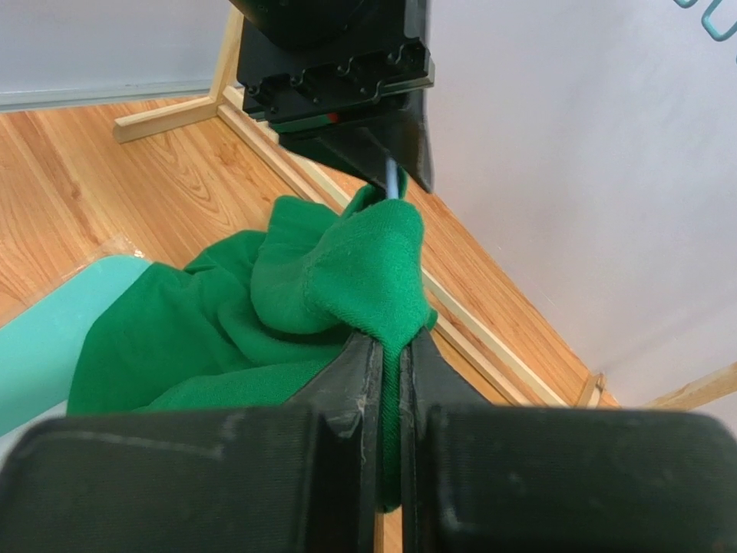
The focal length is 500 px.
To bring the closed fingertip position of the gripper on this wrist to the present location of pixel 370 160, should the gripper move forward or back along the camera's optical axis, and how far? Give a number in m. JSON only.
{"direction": "forward", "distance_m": 0.084}

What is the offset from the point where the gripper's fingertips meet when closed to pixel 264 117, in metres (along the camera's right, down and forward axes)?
(-0.050, -0.081, 0.053)

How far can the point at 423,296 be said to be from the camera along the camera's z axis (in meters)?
0.136

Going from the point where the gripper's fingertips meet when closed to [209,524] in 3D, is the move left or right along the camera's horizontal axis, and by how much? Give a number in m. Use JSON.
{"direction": "left", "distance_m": 0.018}

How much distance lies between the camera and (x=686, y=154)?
1.654ft

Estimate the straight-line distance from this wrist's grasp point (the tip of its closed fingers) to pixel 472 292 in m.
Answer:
0.524

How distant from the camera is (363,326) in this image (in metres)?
0.126

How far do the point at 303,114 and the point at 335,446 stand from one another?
0.170 meters

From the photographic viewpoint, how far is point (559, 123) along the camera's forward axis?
58.5cm

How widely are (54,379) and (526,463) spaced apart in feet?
1.278

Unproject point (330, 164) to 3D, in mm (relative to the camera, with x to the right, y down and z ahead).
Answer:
(-18, -53, 238)

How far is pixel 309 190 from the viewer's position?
59.9cm

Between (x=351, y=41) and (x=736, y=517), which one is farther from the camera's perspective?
(x=351, y=41)

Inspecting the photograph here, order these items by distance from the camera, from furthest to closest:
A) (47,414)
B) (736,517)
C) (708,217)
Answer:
(708,217)
(47,414)
(736,517)

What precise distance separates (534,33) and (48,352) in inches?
22.77

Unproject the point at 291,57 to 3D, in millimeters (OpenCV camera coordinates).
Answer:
(-29, -83, 190)

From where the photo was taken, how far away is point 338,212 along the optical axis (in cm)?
58.9

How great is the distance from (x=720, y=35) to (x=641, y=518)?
22.87 inches

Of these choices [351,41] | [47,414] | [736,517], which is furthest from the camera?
[47,414]

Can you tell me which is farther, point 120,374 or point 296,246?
point 296,246

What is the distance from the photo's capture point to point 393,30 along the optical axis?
0.173 m

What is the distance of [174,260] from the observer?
1.604 ft

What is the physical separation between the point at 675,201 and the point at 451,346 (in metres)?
0.298

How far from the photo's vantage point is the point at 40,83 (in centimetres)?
54.9

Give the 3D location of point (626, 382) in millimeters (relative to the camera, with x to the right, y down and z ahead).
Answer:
(345, 141, 640)

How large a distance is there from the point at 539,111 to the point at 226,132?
388 millimetres

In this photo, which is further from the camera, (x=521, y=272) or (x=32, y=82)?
(x=521, y=272)
